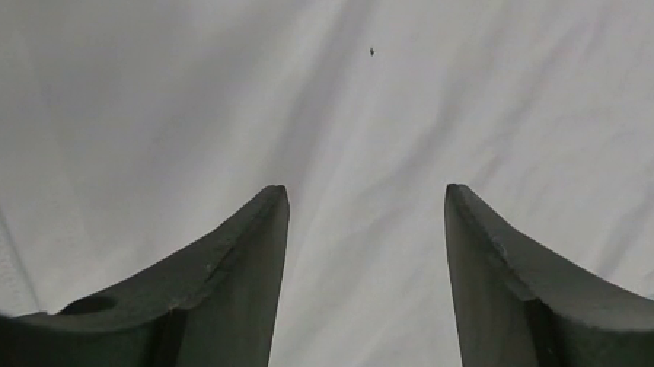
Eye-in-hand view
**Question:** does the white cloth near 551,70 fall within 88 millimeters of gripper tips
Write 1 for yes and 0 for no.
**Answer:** 0

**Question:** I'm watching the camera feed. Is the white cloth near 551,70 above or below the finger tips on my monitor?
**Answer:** above

